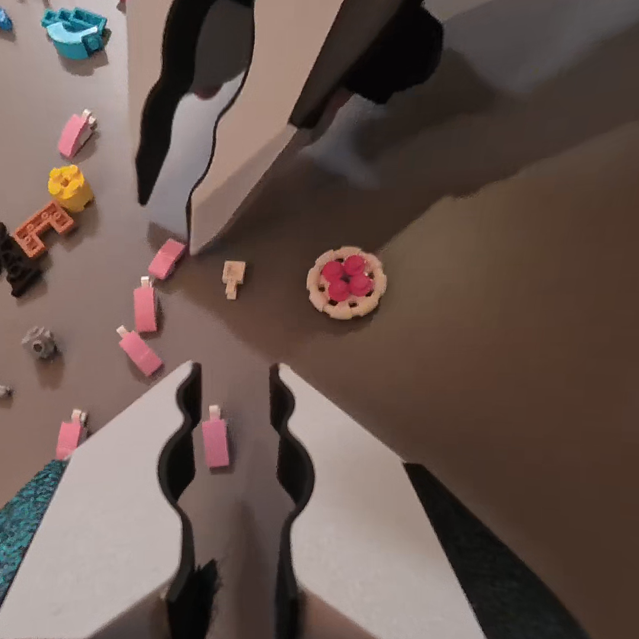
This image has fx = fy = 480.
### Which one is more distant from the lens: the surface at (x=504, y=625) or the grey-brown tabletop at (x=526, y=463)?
The grey-brown tabletop at (x=526, y=463)

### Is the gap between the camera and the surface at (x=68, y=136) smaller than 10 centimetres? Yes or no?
No

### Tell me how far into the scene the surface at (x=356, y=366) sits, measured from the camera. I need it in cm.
About 18.1 centimetres

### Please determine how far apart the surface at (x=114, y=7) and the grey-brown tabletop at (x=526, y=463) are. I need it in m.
About 0.276 metres

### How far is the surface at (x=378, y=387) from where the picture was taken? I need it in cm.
About 17.8 centimetres

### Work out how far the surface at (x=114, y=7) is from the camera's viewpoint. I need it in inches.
About 10.0 inches

